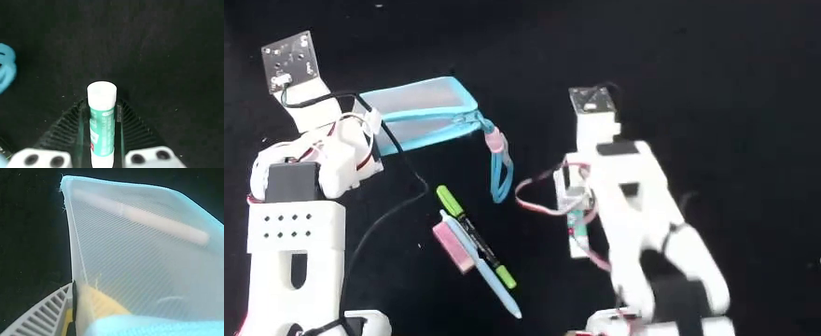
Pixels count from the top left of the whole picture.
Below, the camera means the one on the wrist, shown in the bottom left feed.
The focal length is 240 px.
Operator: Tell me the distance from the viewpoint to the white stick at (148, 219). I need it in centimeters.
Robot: roughly 25.8 centimeters
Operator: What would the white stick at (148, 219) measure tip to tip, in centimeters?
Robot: roughly 15.4 centimeters
